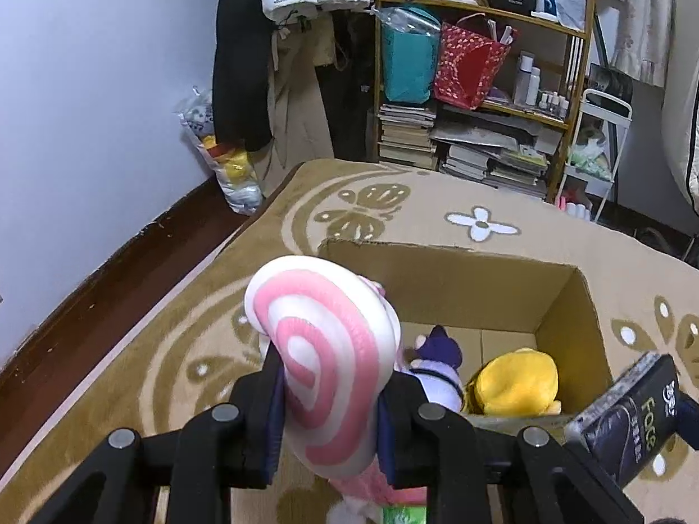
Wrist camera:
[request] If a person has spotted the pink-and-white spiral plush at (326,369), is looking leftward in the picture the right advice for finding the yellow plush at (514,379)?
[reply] no
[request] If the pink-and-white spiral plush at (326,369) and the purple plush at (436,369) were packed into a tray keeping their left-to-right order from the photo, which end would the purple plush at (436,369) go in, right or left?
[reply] right
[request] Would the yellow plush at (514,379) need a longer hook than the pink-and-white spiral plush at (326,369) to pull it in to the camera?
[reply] yes
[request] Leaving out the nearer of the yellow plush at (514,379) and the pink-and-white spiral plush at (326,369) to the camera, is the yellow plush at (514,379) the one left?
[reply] yes
